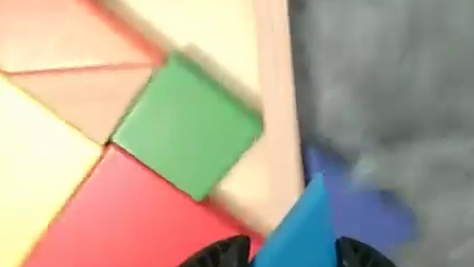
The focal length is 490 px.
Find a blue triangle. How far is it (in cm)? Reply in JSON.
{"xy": [303, 259], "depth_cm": 12.1}
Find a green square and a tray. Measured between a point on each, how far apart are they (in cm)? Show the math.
Green square: at (187, 127), depth ≈ 16.9 cm
Tray: at (273, 42), depth ≈ 16.0 cm
Difference across the image ≈ 4.0 cm
Depth difference = 16.9 - 16.0 = 0.9 cm
Distance = √(difference across the image² + depth difference²) = √(4.0² + 0.9²) = 4.1 cm
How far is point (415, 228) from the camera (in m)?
0.196
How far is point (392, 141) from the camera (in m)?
0.181
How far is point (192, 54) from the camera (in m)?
0.164
